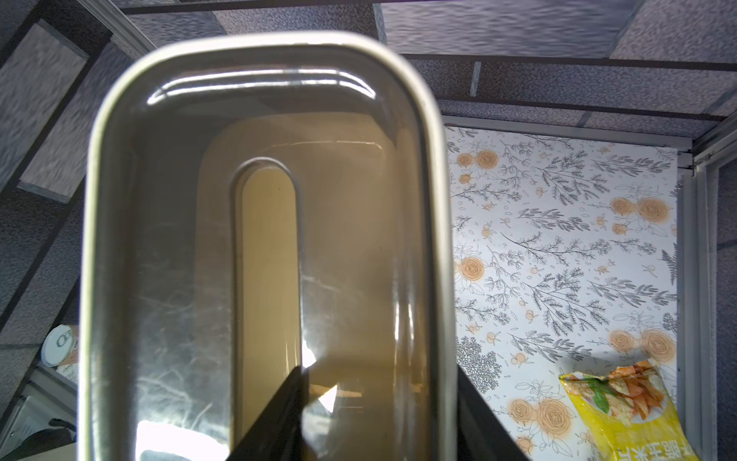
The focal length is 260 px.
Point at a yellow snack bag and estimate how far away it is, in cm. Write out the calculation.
Location: (622, 411)
Edge pixels: (592, 434), (671, 399)
Size in the image = √((671 − 592)² + (434 − 399)²) = 86 px
Real size ≈ 10.4 cm
Distance from the camera = focal length × real size / size in the image = 260 × 10.4 / 86 = 31.4 cm
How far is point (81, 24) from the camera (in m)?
0.56
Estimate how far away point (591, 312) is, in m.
0.39
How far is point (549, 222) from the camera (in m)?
0.44
